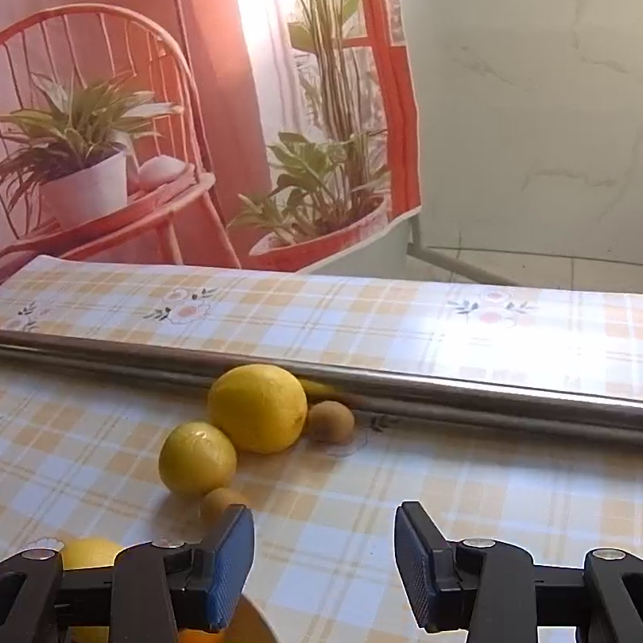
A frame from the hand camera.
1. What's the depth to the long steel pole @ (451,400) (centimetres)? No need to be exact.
35 cm
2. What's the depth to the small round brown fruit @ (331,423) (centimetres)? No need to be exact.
36 cm
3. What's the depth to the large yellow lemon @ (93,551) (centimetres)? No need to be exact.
26 cm
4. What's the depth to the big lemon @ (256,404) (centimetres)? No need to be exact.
35 cm
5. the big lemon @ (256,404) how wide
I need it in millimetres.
61 mm
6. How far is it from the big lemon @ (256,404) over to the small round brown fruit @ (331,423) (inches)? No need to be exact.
2 in
